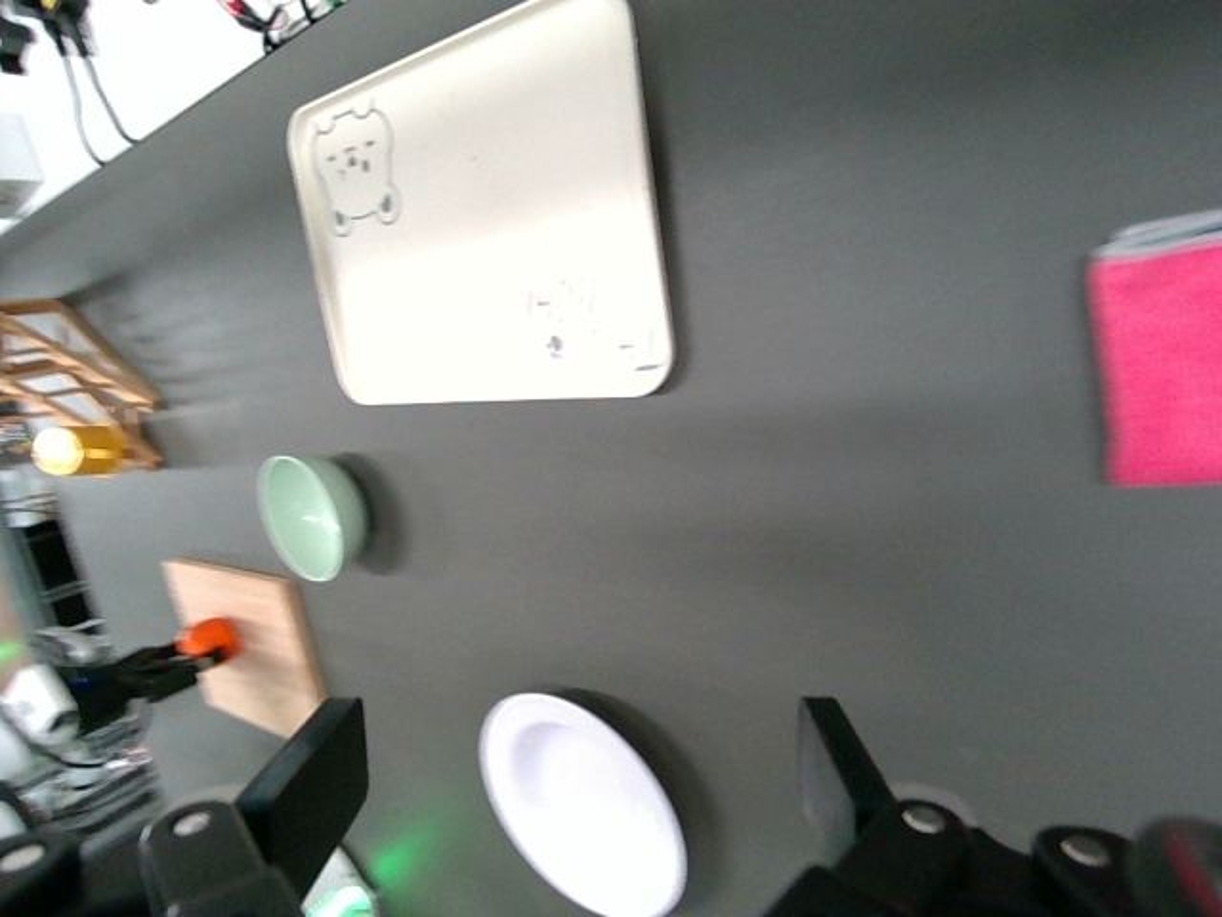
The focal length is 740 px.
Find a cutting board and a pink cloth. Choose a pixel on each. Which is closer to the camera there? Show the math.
Cutting board: pixel (270, 686), depth ≈ 101.5 cm
Pink cloth: pixel (1156, 304), depth ≈ 32.7 cm
Compare the depths: 32.7 < 101.5
Closer: pink cloth
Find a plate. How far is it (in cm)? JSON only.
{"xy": [583, 807], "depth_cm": 68.0}
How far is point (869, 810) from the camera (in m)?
0.112
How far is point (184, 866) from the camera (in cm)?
9.7
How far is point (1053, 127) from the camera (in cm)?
34.4
